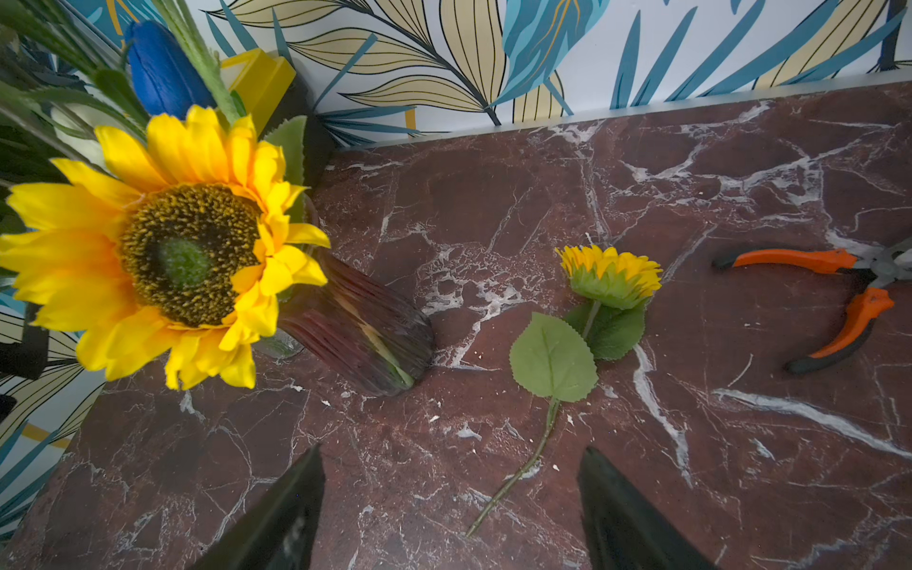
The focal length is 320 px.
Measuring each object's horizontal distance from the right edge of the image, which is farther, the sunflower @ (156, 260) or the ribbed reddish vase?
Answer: The sunflower
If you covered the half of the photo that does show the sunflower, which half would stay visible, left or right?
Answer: Right
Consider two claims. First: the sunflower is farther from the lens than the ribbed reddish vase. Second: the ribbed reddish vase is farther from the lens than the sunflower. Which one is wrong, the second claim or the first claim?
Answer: The first claim
